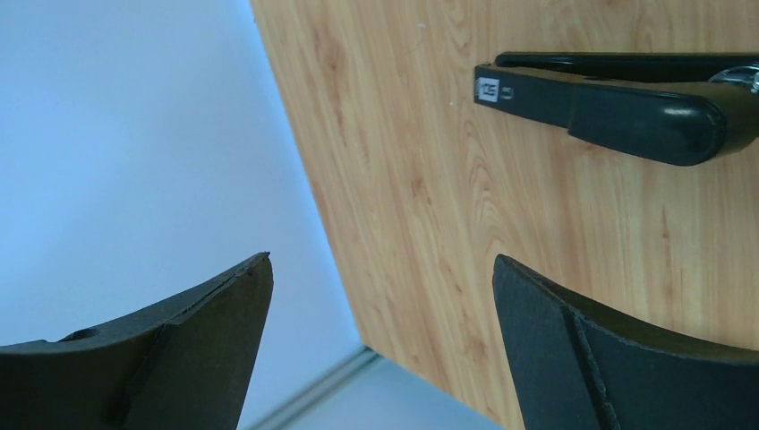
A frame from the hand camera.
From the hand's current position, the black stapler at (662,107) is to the right.
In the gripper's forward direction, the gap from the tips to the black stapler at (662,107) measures 4.5 cm.
